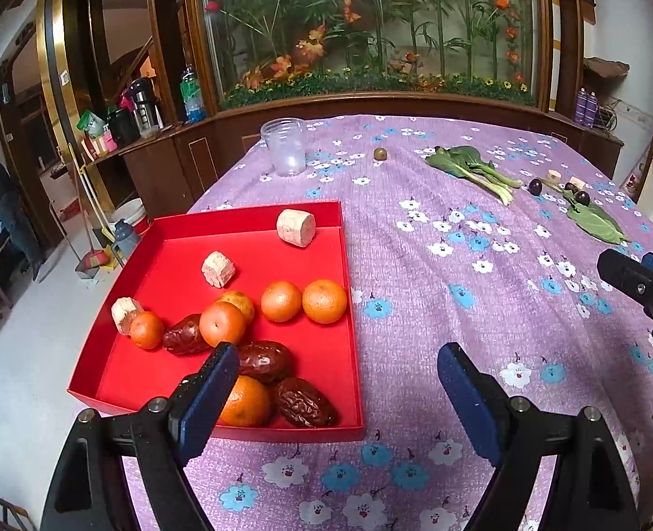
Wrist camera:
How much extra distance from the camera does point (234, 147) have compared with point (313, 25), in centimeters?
40.6 centimetres.

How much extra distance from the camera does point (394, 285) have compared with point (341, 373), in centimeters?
5.8 centimetres.

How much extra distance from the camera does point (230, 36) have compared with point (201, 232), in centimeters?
70.4 centimetres.

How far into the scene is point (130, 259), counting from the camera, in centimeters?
25.1 centimetres.

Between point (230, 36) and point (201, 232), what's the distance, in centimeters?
136.9 centimetres.

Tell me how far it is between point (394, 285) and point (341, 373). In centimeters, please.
9.6 centimetres.

